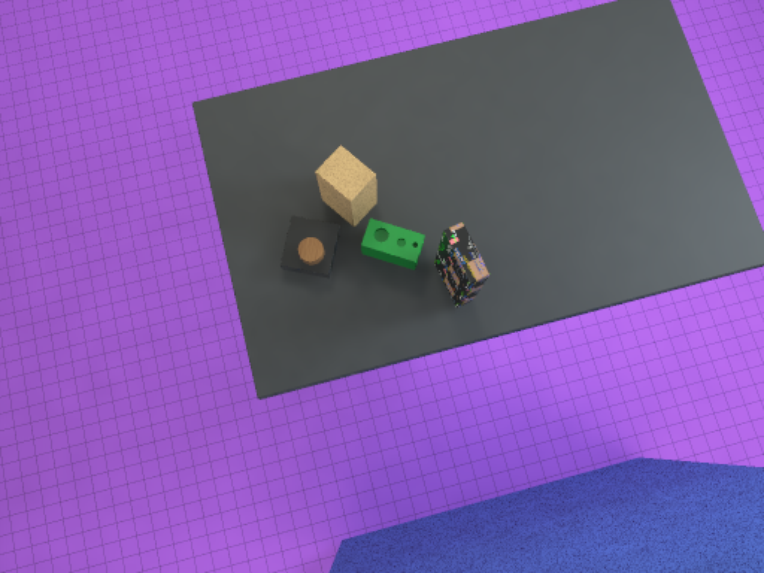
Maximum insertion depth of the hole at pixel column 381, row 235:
0.9cm
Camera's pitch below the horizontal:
78°
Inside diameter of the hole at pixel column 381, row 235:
2.2cm
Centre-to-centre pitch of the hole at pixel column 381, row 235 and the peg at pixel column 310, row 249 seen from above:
10.8cm
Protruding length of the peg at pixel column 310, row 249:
1.9cm
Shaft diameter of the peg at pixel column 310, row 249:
3.8cm
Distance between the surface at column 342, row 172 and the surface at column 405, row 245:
14.5cm
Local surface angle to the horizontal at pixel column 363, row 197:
89°
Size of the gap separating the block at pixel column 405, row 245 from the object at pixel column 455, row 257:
2.5cm
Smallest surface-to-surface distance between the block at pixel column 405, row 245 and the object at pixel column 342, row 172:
2.0cm
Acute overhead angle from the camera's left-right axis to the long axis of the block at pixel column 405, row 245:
18°
